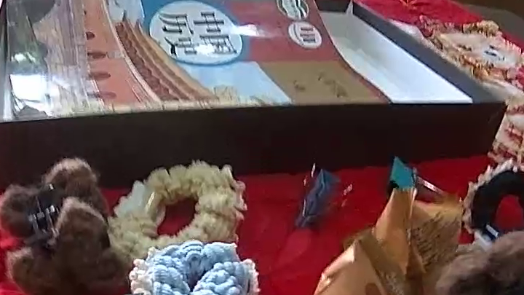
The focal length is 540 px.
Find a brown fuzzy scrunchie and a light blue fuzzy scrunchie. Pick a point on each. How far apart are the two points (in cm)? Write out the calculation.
Brown fuzzy scrunchie: at (65, 263), depth ≈ 19.0 cm
Light blue fuzzy scrunchie: at (187, 286), depth ≈ 15.8 cm
Difference across the image ≈ 4.3 cm
Depth difference = 19.0 − 15.8 = 3.2 cm
Distance = √(difference across the image² + depth difference²) = √(4.3² + 3.2²) = 5.4 cm
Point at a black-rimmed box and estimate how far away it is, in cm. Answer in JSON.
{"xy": [434, 115], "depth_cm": 29.6}
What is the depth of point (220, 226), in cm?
22.3
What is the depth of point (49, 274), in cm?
18.9
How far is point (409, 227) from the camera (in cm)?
19.8
